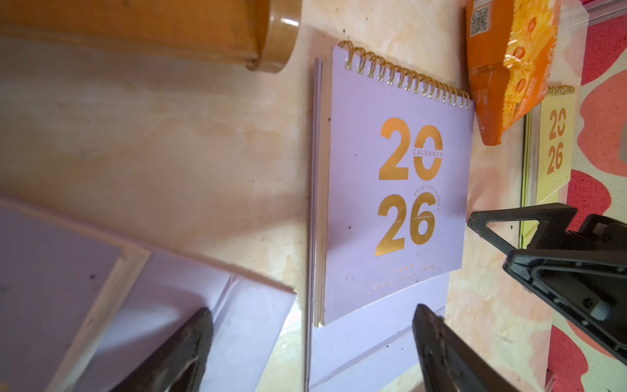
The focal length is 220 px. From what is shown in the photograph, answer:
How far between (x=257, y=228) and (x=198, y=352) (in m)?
0.050

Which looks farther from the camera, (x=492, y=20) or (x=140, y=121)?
(x=492, y=20)

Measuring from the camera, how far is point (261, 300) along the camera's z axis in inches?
4.47

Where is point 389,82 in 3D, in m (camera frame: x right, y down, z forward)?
(0.047, -0.060, 0.129)

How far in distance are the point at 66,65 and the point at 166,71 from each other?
0.028 metres

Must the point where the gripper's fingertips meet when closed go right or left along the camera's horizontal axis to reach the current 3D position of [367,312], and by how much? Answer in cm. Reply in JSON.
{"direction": "right", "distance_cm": 4.1}

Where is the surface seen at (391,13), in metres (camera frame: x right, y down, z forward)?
(0.053, -0.108, 0.141)

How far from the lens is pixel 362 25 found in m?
0.130

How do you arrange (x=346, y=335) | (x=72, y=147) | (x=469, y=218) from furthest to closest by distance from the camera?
1. (x=469, y=218)
2. (x=346, y=335)
3. (x=72, y=147)

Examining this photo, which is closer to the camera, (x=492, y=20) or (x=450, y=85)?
(x=492, y=20)

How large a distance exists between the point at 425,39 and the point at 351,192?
0.128m

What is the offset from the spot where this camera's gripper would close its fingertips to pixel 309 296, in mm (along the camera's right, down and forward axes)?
(0, 7, 34)

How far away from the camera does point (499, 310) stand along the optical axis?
0.291 meters

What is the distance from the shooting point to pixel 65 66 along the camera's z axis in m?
0.070

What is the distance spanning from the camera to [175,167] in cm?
8.9

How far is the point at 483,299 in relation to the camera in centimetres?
25.9

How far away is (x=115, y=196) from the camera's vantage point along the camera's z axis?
80mm

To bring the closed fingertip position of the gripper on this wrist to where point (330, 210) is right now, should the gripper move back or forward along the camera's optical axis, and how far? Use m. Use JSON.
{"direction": "forward", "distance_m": 0.022}

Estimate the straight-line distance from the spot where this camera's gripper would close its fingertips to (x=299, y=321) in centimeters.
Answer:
3.9

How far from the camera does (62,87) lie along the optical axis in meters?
0.070

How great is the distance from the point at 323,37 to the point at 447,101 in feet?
0.352

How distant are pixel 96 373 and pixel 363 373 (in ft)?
0.509

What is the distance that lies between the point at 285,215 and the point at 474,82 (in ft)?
0.597

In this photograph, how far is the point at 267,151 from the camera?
10.8 centimetres

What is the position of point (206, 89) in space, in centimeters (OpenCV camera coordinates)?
(-4.3, -4.0, 9.2)

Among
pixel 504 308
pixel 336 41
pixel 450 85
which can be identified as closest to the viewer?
pixel 336 41

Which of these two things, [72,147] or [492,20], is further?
[492,20]
